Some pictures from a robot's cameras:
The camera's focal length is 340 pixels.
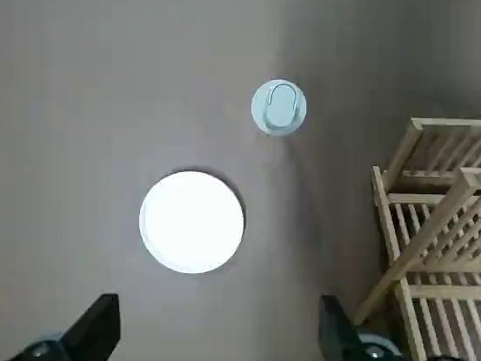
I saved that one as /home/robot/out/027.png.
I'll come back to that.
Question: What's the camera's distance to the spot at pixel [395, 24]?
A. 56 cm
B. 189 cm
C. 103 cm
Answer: A.

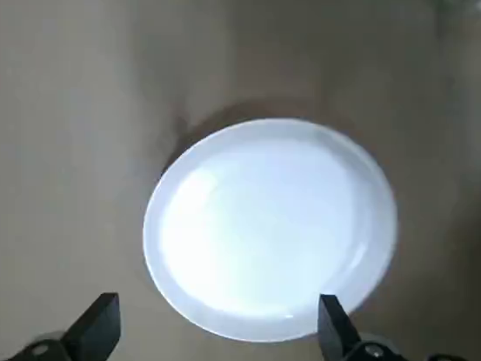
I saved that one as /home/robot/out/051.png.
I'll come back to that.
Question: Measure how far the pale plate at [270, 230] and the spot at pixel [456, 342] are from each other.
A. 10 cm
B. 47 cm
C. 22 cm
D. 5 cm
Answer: C.

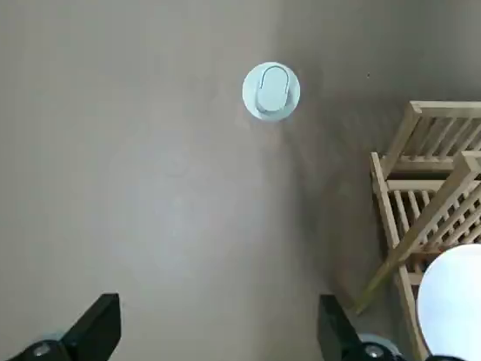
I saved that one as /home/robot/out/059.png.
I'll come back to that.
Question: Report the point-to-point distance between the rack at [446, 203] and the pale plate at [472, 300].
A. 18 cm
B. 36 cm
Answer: A.

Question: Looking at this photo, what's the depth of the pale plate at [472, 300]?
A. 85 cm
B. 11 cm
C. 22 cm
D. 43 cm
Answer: D.

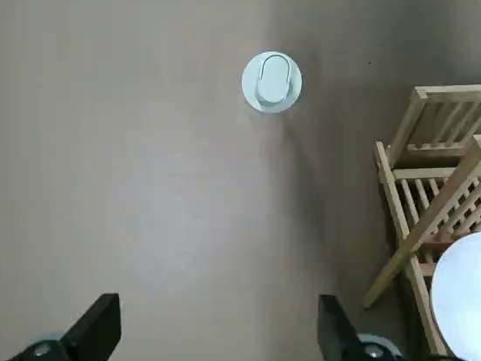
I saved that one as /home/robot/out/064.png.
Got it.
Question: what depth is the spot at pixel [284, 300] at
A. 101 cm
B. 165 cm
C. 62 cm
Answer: C.

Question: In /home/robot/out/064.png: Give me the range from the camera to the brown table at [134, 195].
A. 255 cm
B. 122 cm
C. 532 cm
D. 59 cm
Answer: D.

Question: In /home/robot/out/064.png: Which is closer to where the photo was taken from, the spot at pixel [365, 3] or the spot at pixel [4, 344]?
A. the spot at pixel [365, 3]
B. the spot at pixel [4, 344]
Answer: A.

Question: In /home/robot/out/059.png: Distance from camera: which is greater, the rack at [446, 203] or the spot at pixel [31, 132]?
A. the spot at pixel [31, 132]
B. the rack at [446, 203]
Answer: A.

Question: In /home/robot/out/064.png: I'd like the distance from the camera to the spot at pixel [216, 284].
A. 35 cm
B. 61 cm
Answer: B.

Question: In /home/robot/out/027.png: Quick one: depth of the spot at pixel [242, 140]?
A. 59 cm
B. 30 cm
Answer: A.

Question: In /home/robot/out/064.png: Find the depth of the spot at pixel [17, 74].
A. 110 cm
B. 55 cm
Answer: B.

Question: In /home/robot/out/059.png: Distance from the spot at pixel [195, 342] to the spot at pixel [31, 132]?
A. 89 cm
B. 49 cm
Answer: B.

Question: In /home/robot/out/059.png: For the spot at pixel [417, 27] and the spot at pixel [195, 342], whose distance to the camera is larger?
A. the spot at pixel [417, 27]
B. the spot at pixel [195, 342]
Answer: B.

